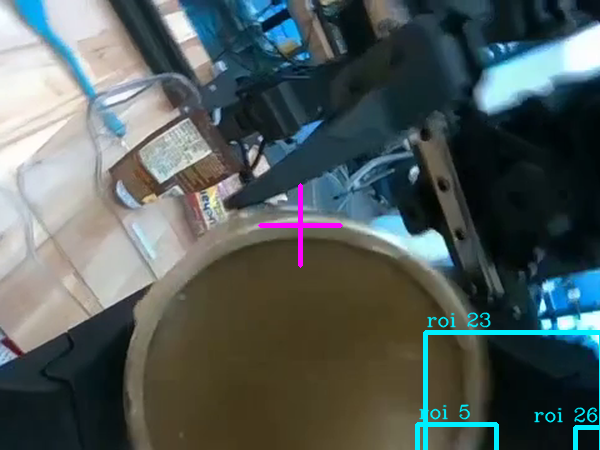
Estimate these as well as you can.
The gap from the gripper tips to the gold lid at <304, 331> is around 40mm.
